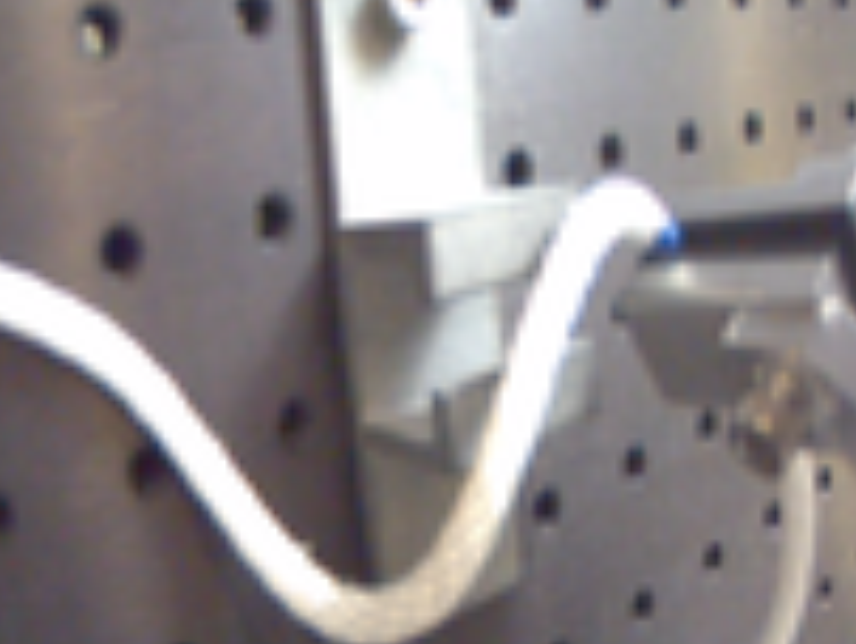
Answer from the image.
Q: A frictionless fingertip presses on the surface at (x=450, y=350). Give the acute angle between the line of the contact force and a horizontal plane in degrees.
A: 87
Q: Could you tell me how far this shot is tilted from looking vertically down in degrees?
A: 34
